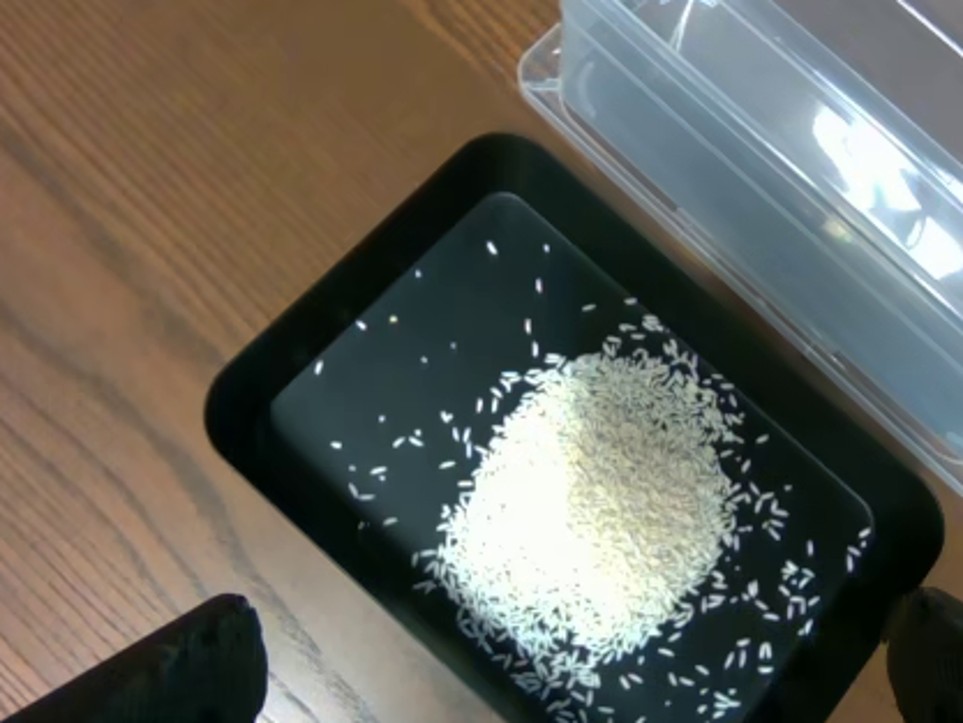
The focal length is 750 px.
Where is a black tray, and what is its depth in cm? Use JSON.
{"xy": [506, 199], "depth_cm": 36.7}
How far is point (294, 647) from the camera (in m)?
0.312
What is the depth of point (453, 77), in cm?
38.3
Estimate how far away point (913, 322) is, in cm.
29.8
